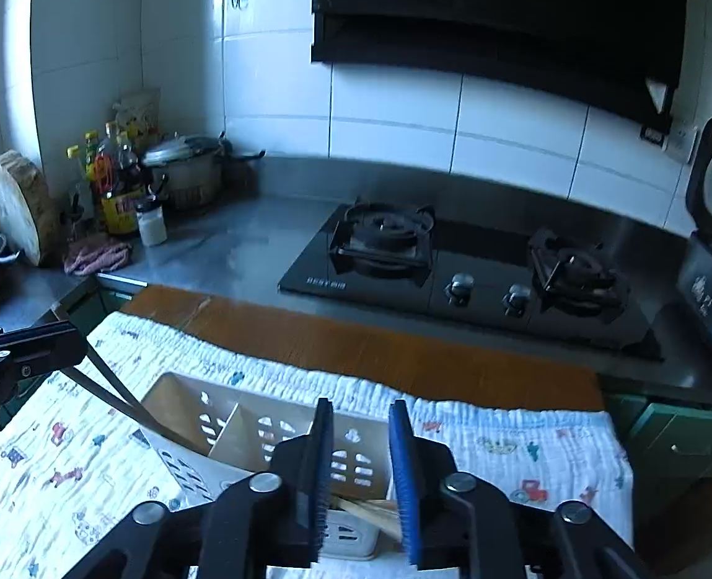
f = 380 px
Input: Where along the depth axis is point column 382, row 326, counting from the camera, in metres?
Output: 0.598
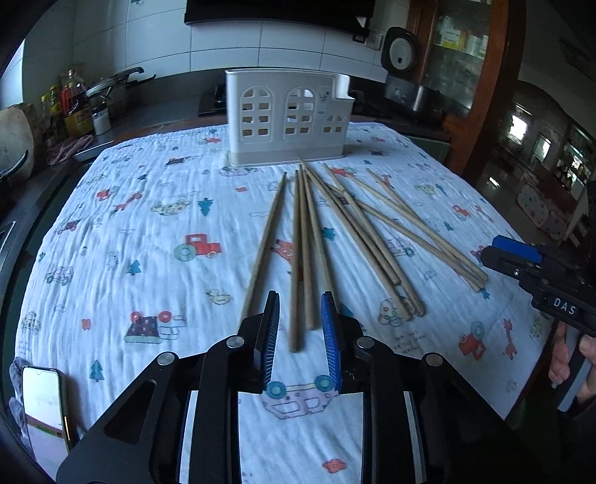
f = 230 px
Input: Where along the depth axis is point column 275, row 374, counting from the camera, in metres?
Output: 0.134
